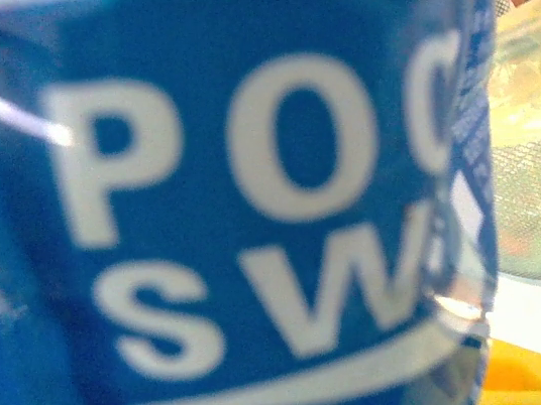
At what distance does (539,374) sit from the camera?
6.3cm

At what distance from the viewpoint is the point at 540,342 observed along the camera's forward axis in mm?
299

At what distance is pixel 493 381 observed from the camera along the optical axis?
6.6 centimetres

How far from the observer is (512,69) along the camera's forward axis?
11.5 centimetres

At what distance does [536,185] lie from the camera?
188 millimetres

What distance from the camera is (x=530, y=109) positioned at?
0.128 meters

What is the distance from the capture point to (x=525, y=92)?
122 millimetres

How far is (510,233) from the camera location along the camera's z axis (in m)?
0.246

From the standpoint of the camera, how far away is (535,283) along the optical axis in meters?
0.316
